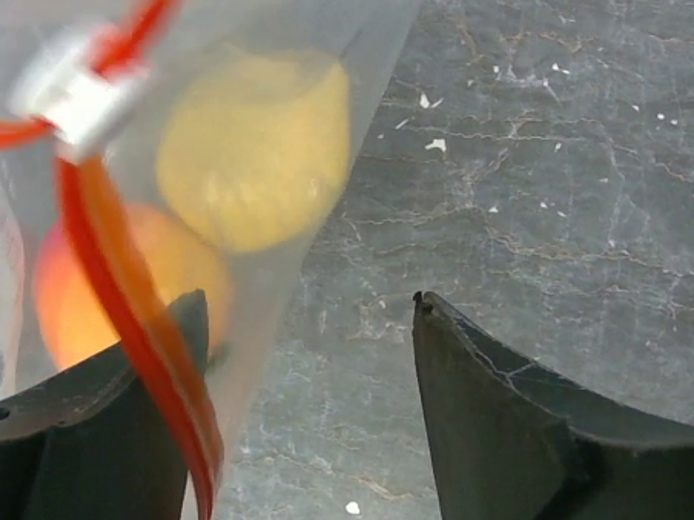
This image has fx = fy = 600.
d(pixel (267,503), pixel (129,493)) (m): 0.26
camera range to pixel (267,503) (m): 0.33
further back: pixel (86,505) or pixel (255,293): pixel (255,293)
